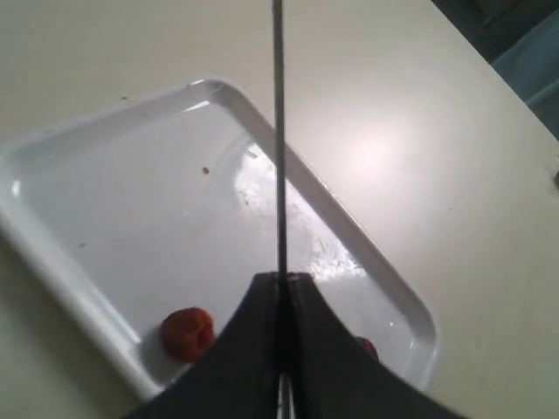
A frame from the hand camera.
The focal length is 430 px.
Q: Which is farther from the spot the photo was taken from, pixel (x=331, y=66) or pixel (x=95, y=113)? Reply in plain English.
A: I'd go with pixel (x=331, y=66).
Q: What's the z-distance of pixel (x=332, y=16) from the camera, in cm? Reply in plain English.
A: I'd say 49.1 centimeters.
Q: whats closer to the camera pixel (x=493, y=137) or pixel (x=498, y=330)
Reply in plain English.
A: That would be pixel (x=498, y=330).
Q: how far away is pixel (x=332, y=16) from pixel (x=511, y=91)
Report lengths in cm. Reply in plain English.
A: roughly 41.2 centimeters
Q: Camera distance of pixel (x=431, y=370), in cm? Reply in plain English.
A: Close to 29.4 centimeters.
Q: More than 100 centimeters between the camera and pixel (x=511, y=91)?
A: nope
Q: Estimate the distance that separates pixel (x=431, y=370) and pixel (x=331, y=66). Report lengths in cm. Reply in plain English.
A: They're about 28.7 centimeters apart.
